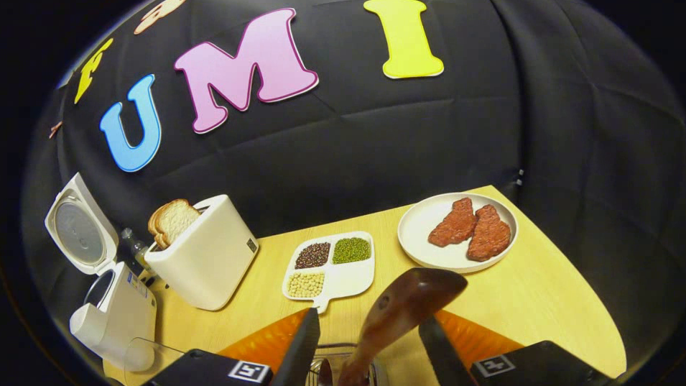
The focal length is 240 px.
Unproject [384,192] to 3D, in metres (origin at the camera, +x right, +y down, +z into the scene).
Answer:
(0.112, -0.003, 0.617)

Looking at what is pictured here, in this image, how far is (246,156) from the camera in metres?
0.545

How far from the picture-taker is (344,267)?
1.138ft

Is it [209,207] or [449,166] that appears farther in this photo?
[449,166]

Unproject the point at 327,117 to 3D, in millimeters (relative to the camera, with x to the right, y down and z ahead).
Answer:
(-40, -203, 521)

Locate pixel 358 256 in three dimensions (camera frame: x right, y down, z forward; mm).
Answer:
(24, 118, 363)

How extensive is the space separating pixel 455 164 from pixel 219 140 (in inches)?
25.33

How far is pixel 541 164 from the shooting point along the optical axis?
0.528 metres

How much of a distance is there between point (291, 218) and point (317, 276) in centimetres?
31.2

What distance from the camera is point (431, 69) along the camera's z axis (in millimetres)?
480

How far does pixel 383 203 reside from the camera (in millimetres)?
633

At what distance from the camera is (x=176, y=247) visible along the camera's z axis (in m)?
0.288

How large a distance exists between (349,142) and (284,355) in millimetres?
524

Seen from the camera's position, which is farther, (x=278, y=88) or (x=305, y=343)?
(x=278, y=88)

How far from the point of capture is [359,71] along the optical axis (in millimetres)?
478

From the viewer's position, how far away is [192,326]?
301 millimetres

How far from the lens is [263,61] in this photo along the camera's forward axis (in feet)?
1.465

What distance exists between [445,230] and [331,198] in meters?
0.334

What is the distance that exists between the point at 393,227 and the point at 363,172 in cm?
21.4

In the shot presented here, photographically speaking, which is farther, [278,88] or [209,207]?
[278,88]

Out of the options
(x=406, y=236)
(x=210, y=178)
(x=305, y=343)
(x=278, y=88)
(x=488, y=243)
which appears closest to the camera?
(x=305, y=343)

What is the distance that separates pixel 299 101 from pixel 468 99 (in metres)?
0.443

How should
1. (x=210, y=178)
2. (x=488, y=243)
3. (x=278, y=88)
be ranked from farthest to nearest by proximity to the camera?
1. (x=210, y=178)
2. (x=278, y=88)
3. (x=488, y=243)
